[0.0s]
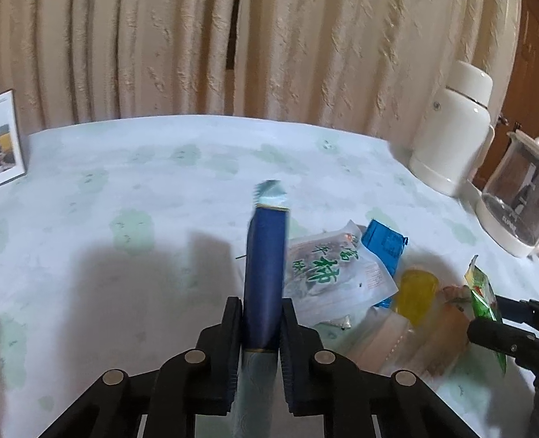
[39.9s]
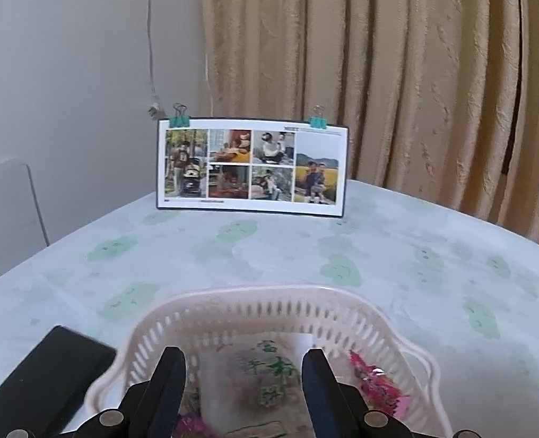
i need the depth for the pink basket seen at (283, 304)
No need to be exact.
9in.

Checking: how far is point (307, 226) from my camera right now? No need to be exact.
18in.

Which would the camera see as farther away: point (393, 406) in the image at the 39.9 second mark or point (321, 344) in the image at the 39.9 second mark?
Point (321, 344) in the image at the 39.9 second mark.

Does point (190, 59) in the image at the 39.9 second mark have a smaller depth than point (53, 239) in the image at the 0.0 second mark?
No.

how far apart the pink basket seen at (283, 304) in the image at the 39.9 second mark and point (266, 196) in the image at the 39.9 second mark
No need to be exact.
11in.

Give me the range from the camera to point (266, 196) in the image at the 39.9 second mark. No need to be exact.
19in.

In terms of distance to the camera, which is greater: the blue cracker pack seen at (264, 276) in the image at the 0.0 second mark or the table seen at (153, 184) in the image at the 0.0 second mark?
The table.

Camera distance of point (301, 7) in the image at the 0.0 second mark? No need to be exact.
26in.

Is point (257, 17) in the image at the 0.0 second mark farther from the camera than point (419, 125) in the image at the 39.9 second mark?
No.

